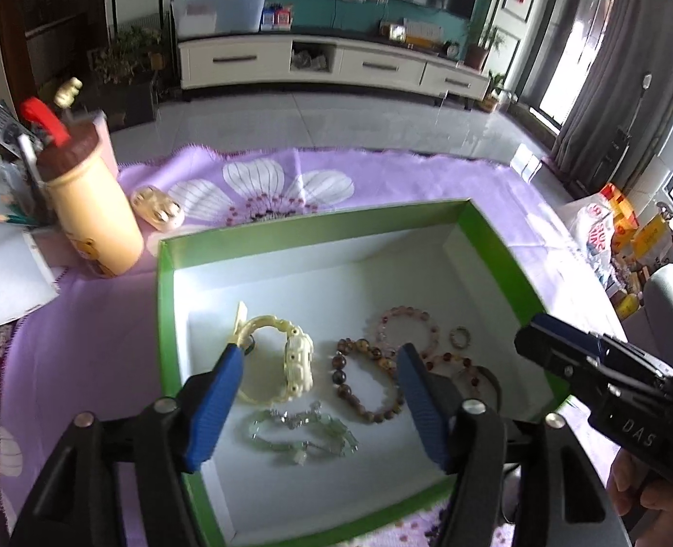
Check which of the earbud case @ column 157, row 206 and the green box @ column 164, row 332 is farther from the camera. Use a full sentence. Of the pair the earbud case @ column 157, row 206 and the green box @ column 164, row 332, the one farther out is the earbud case.
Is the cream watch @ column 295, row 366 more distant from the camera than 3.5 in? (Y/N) Y.
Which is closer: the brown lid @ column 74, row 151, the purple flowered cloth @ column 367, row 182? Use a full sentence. Weighing the brown lid @ column 74, row 151 against the purple flowered cloth @ column 367, row 182 for camera distance, the nearer is the brown lid.
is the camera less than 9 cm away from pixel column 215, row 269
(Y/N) N.
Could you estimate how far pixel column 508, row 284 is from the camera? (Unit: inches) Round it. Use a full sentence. From the lens, pixel column 508, row 284 is about 9 in away.
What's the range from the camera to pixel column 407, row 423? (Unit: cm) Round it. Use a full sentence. Relative to the camera, pixel column 407, row 423 sits at a depth of 20 cm.
